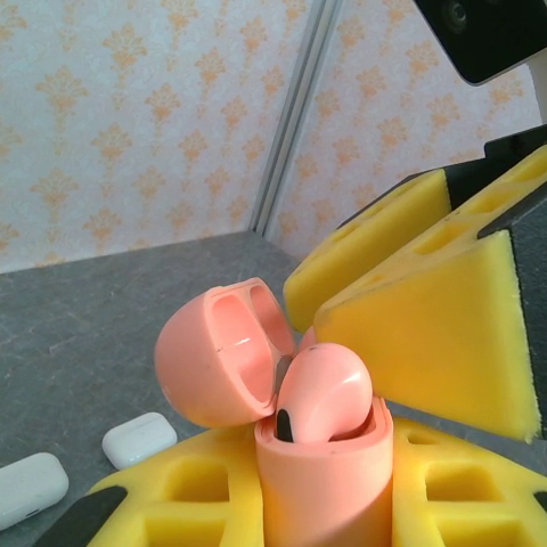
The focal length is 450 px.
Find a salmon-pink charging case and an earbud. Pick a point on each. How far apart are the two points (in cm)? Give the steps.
Salmon-pink charging case: pixel (220, 348), depth ≈ 6.1 cm
Earbud: pixel (326, 392), depth ≈ 6.5 cm
Difference across the image ≈ 1.6 cm
Depth difference = 6.5 − 6.1 = 0.4 cm
Straight-line distance = √(difference across the image² + depth difference²) = √(1.6² + 0.4²) = 1.6 cm
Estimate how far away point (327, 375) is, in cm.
6.6
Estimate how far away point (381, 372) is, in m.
0.082
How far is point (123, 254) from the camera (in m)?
0.676
